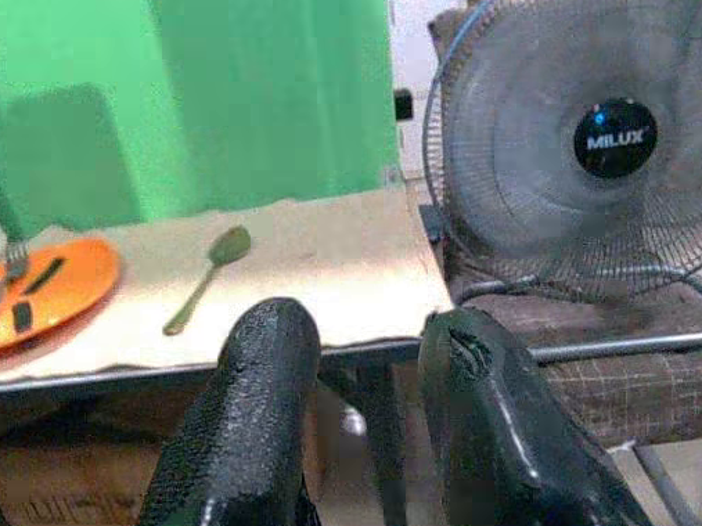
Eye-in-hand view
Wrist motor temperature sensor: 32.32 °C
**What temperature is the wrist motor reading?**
The wrist motor is reading 32.32 °C.

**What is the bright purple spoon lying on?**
The spoon is green, on a pale tabletop.

**What's the range from the camera to the spot at pixel (648, 331), in inches?**
31.2 in

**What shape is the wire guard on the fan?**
The fan's wire guard is round.

**Tell me the distance from the viewpoint to the spot at pixel (571, 226). Use inches.**
31.6 in

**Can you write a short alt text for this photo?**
Two dark gripper fingers point toward a table with a spoon and a plate on it, with an electric fan nearby.

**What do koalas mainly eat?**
Koalas mainly eat eucalyptus leaves.

**Can you see whether the spot at pixel (177, 190) or the point located at (33, 288) is farther from the camera?**
The spot at pixel (177, 190)

**Quick sanity check: the spot at pixel (537, 193) more than 60 in out from the camera?**
Nope

